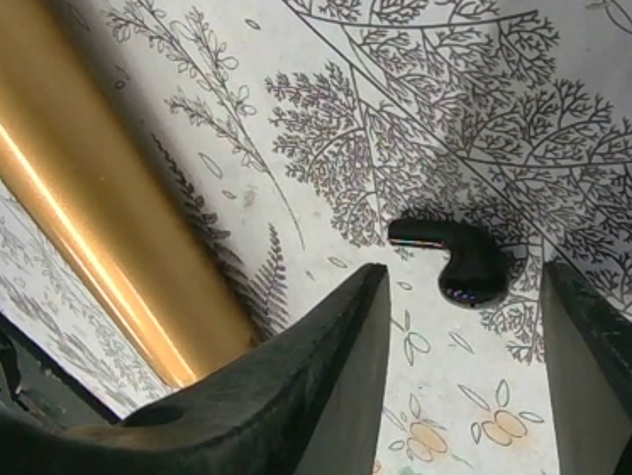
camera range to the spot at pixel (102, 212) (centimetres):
20.7
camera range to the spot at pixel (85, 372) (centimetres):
39.5
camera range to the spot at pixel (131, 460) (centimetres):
4.7
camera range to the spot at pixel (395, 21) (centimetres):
13.4
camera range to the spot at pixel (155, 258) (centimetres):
21.3
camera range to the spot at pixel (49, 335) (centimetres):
39.5
